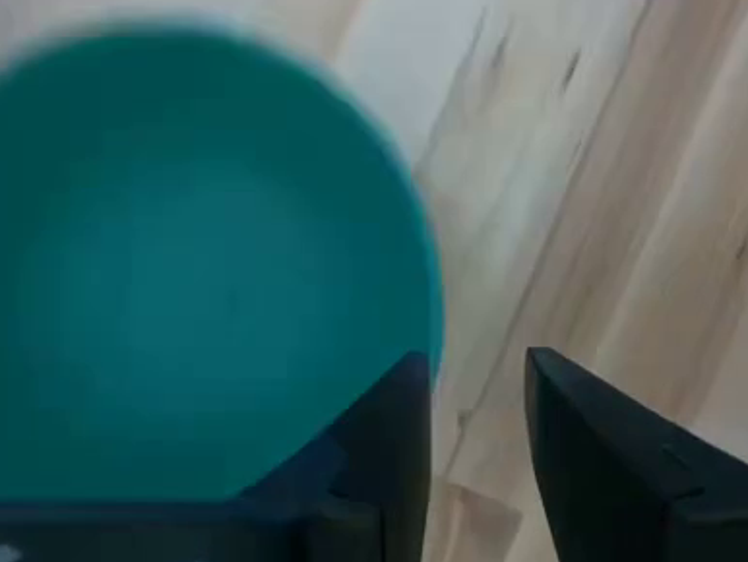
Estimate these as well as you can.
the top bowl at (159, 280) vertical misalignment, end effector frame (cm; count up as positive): -2.4
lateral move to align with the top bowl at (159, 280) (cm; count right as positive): -10.1
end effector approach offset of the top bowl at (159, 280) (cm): 10.9
